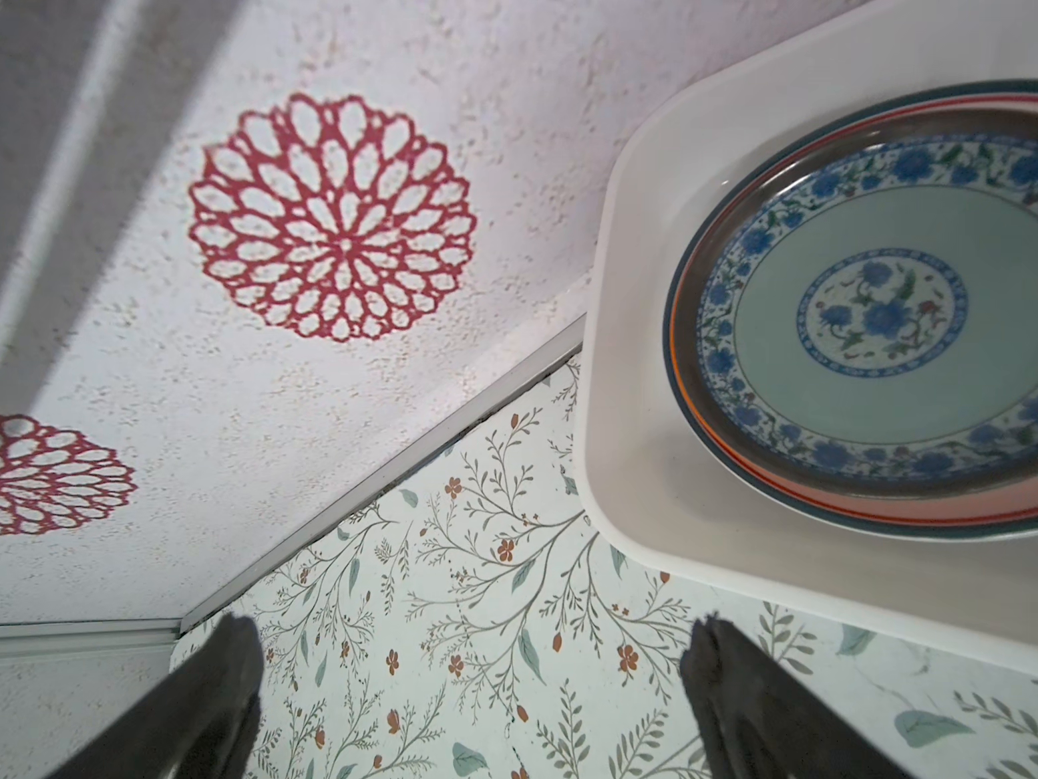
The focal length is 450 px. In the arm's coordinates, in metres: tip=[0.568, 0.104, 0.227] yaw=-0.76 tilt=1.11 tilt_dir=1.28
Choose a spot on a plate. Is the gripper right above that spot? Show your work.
Plate: at (899, 307)
Spot straight below the gripper: (743, 631)
Error right in the image ≈ 0.101 m
Error up in the image ≈ 0.115 m
Image right, in the arm's axes = (cos(yaw), sin(yaw)) = (cos(-0.76), sin(-0.76)) = (0.725, -0.689)
Image up, in the arm's axes = (-sin(yaw), cos(yaw)) = (0.689, 0.725)
Move = error right × image right + error up × image up = 0.101 × (0.725, -0.689) + 0.115 × (0.689, 0.725) = (0.152, 0.014) m
Goal = tip + move = (0.568, 0.104) + (0.152, 0.014) = (0.720, 0.118) m
Length of the move = √(0.152² + 0.014²) = 0.153 m
Lined up (within 0.02 m)? 0.153 ≥ 0.02, so no
